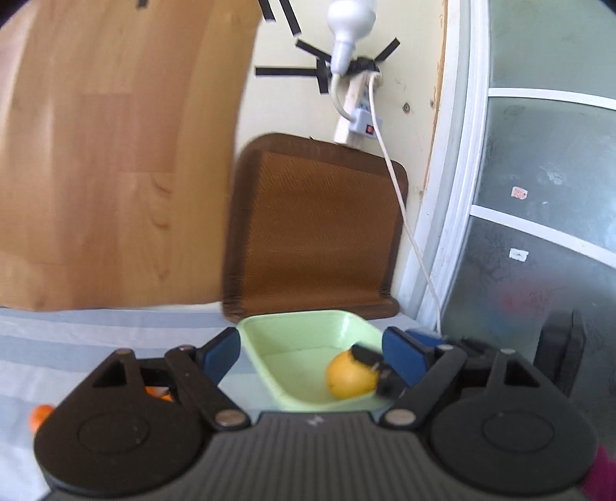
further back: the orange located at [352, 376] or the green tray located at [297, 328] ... the green tray
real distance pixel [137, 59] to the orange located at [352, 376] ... 52 centimetres
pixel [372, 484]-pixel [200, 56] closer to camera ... pixel [372, 484]
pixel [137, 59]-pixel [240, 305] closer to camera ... pixel [137, 59]
